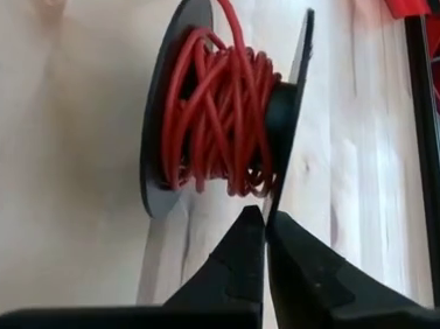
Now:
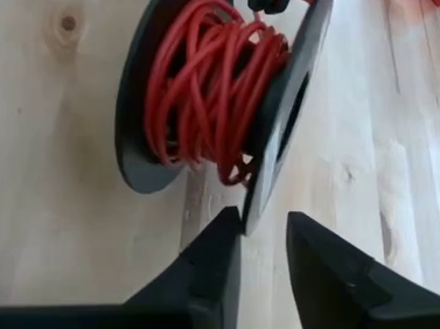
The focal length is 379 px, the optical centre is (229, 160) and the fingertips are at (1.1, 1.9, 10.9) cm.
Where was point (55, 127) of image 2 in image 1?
[38, 94]
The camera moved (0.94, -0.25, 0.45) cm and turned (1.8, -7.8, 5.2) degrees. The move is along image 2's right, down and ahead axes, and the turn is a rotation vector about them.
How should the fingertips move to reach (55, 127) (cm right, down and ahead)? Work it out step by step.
Same point in image 1: (38, 94)
Lens distortion: small
Without the rotation = (38, 94) rotated by (-1.8, 7.8, -5.2) degrees = (95, 124)
Parallax in x = 95 − 55 = 40 px
Pixels from centre = 95 − 229 = -134 px
Depth = (focal length × move right − pixels from centre × move ahead) / parallax = (379 × 0.94 − (-134) × 0.45) / 40 = (356.26 − (-60.3)) / 40 = 416.56 / 40 = 10.4 cm
Right of the camera = (x − centre x) × depth / focal length = (55 − 229) × 10.4 / 379 = -4.8 cm
Down from the camera = (y − centre y) × depth / focal length = (127 − 160) × 10.4 / 379 = -0.9 cm
From the fingertips = (right, down, depth) − fingertips = (-4.8, -0.9, 10.4) − (1.1, 1.9, 10.9) = (-5.9, -2.8, -0.5) cm
Between the fingers? no
